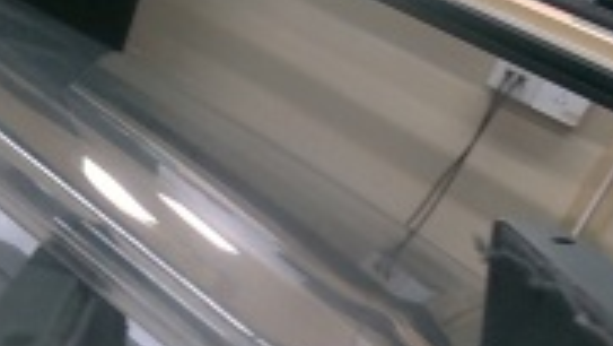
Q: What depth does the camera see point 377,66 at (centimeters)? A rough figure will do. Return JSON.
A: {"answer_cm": 148}
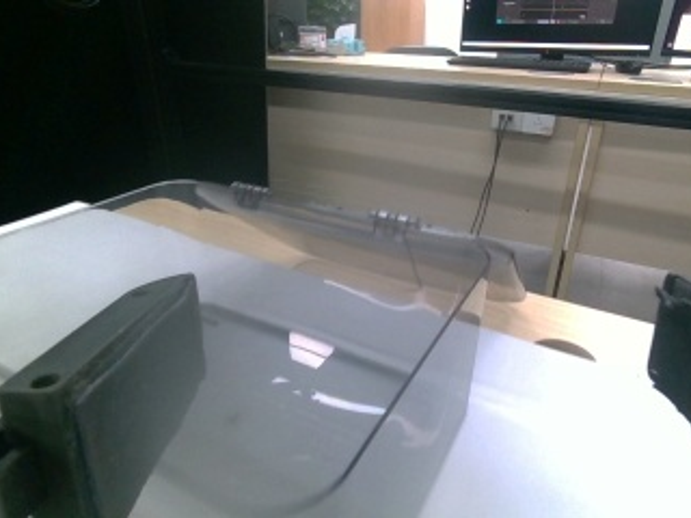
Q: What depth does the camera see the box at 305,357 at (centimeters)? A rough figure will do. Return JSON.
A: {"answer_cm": 31}
